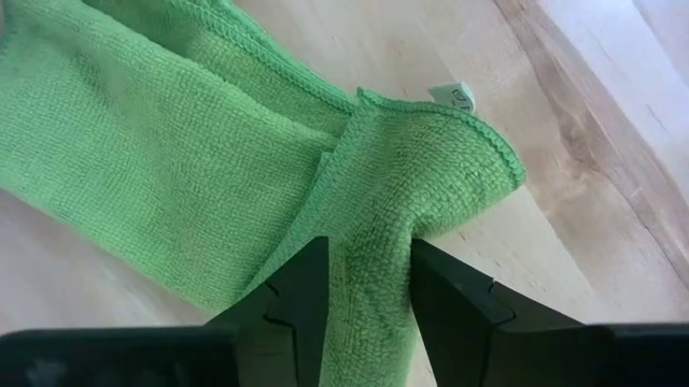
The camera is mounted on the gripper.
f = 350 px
**Question:** In the approach direction, what's the distance between the fingertips and the green towel at x=183, y=144?
A: 36 millimeters
B: 16 millimeters
C: 7 millimeters
**Answer:** A: 36 millimeters

**Question:** In which lateral direction, left or right, does the green towel at x=183, y=144 sit relative to the gripper?
A: left
B: right
**Answer:** A: left

**Question:** Along the viewing direction, how far away is the white care tag at x=453, y=95?
A: 146 millimeters
B: 236 millimeters
**Answer:** A: 146 millimeters

**Question:** How much should the hand move in the plane at right angles to the fingers to point right at the white care tag at x=453, y=95?
A: right 35 millimeters, then up 43 millimeters
B: right 35 millimeters, then down 43 millimeters
C: left 35 millimeters, then down 43 millimeters
D: left 35 millimeters, then up 43 millimeters
**Answer:** A: right 35 millimeters, then up 43 millimeters

**Question:** Going by the picture from the wrist, should the gripper shift up or shift down to point at the green towel at x=183, y=144?
A: up
B: down
**Answer:** A: up

